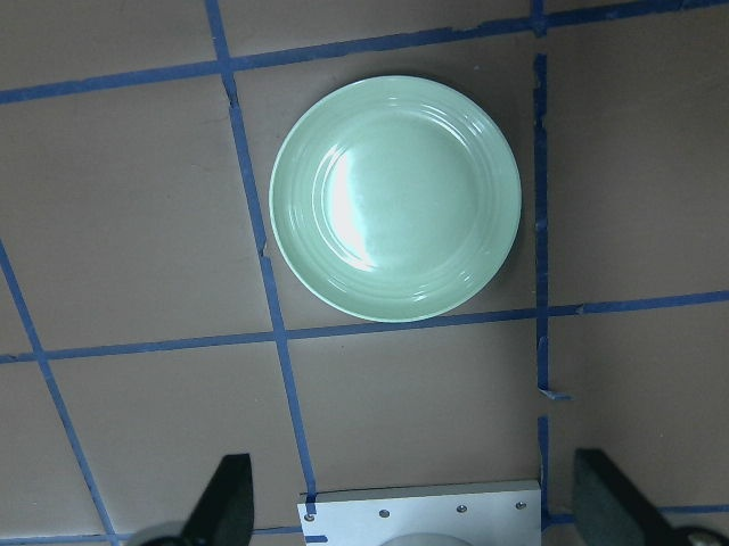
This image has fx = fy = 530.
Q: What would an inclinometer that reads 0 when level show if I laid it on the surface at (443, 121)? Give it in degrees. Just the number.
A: 15
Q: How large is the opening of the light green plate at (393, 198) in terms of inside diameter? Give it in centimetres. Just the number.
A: 18.6
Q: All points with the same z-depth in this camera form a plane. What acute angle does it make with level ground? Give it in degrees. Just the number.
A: 21
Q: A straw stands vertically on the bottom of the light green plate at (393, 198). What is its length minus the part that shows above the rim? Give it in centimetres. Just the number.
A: 1.1
